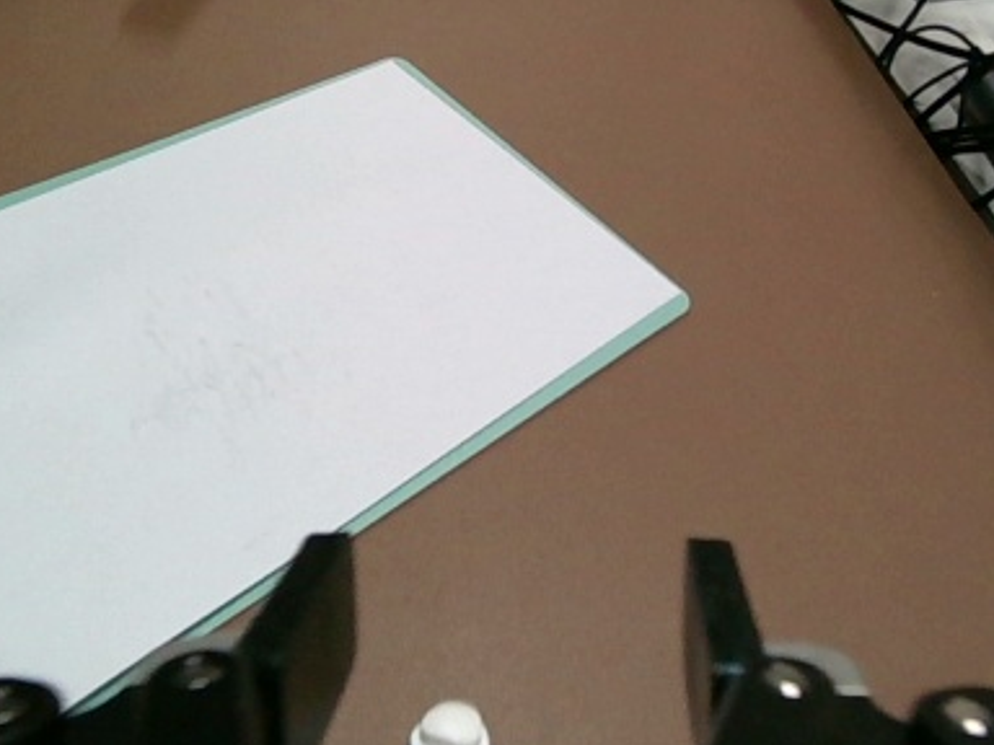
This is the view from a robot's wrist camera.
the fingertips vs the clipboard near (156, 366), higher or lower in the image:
Lower.
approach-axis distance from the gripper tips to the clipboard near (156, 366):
0.212 m.
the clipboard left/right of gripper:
Left.
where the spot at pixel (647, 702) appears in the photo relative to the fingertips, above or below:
Below.
